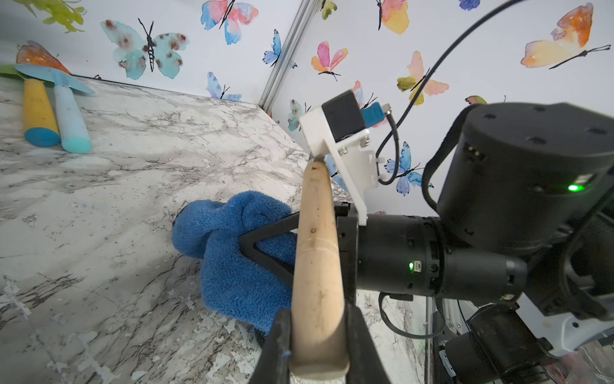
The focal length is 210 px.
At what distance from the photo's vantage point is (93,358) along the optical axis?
0.535ft

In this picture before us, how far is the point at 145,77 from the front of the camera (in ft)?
1.504

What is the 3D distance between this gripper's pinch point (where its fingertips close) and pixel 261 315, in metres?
0.075

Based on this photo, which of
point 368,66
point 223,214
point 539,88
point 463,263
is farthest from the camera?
point 368,66

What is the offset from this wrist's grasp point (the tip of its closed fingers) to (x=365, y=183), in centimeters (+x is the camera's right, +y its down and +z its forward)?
(4.0, -5.9, 6.2)

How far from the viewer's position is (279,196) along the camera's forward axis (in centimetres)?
44.2

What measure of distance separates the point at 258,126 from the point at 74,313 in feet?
1.720

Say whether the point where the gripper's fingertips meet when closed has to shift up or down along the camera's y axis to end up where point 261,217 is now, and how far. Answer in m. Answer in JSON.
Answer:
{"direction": "up", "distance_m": 0.034}

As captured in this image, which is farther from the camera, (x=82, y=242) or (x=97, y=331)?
(x=82, y=242)

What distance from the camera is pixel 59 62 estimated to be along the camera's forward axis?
1.137 feet

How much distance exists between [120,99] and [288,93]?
47.7cm

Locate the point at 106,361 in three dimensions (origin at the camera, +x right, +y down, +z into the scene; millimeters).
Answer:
(-157, 119, 165)

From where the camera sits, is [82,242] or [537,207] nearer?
[537,207]

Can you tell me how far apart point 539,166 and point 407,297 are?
0.318ft

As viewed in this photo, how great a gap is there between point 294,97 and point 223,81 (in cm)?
22.9

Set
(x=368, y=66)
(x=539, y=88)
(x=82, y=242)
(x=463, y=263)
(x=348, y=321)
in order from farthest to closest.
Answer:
(x=368, y=66)
(x=539, y=88)
(x=82, y=242)
(x=463, y=263)
(x=348, y=321)

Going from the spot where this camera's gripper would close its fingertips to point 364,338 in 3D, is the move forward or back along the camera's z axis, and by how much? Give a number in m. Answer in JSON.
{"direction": "back", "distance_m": 0.019}

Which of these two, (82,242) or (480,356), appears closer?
(82,242)

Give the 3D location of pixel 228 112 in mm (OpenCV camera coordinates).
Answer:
(-215, -206, 570)

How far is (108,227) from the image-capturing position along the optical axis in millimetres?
228

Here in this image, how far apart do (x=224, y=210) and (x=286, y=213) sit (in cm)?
5.0

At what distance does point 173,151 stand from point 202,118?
0.148 meters

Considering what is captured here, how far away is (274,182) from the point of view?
46.5 centimetres

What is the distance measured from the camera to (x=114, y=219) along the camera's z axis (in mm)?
238

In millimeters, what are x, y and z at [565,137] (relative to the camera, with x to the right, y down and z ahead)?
(102, -22, 86)

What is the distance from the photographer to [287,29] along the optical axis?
0.649 metres

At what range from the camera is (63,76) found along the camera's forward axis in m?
0.301
